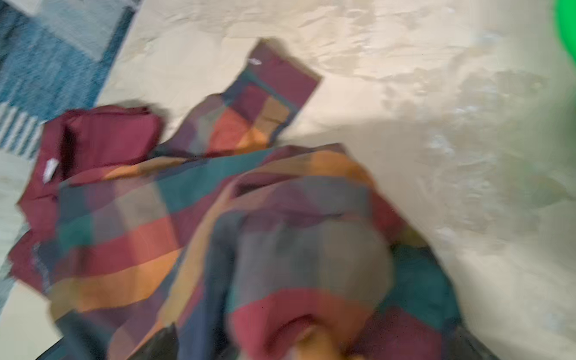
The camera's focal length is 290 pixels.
**Guess how far the spot at pixel 492,134 is from the lens. Use a full sentence.**
From the viewpoint of this photo, the spot at pixel 492,134 is 9 in away.

**Find the depth of the spot at pixel 556,198. Tell me briefly.**
The spot at pixel 556,198 sits 7 in from the camera.

**Of the spot at pixel 267,81 and the spot at pixel 0,113, which lies nearer to the camera? Use a full sentence.**
Comparing how far the spot at pixel 267,81 and the spot at pixel 0,113 are from the camera, the nearer is the spot at pixel 267,81.

**The spot at pixel 338,291 is how far from the camera? Use a full sentence.**
The depth at the spot at pixel 338,291 is 5 in.

**How far does the spot at pixel 267,81 sit from the spot at pixel 492,134? Use a full sentence.**
The actual distance between the spot at pixel 492,134 and the spot at pixel 267,81 is close to 9 in.

